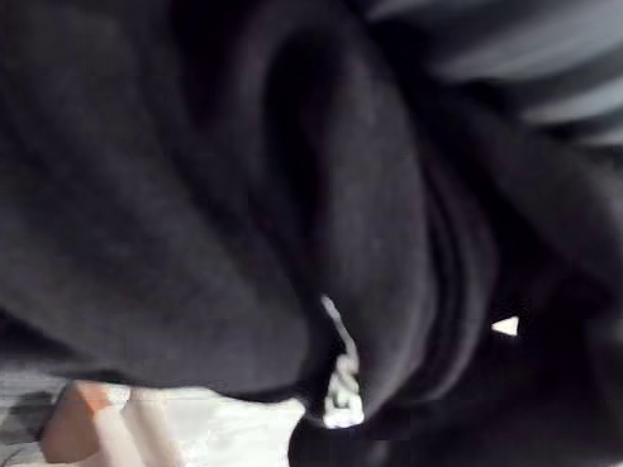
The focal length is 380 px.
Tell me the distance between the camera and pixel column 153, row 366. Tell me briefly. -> About 2.6 inches from the camera.
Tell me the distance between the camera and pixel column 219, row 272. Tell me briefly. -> About 2.5 inches from the camera.
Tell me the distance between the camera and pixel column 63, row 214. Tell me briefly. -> About 2.4 inches from the camera.
